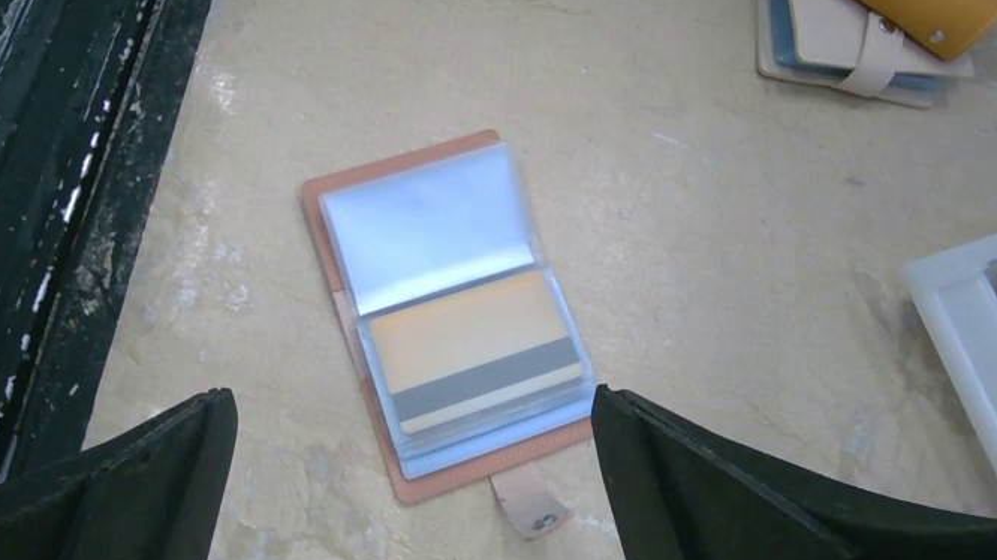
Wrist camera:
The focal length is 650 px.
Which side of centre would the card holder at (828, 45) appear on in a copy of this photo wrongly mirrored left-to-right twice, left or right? right
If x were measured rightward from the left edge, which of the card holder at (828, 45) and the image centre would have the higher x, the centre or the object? the object
